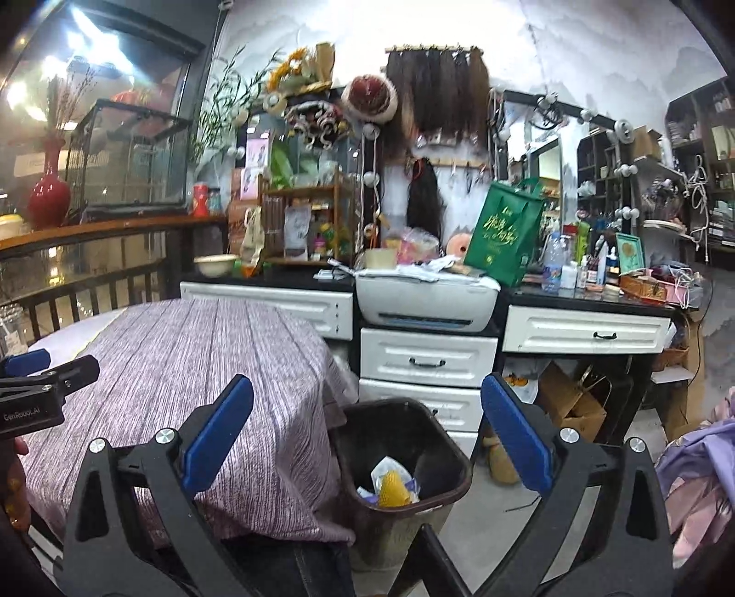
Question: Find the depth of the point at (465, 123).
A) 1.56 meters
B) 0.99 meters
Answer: B)

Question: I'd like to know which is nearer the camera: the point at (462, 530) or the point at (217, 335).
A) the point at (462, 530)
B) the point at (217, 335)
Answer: B)

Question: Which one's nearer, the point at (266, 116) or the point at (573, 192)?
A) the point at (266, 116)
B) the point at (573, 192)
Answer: B)

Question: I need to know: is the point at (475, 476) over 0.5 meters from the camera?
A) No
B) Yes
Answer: B)

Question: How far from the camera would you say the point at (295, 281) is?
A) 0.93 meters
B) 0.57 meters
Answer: A)

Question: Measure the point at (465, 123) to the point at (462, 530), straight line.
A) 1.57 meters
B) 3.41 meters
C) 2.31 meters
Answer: A)

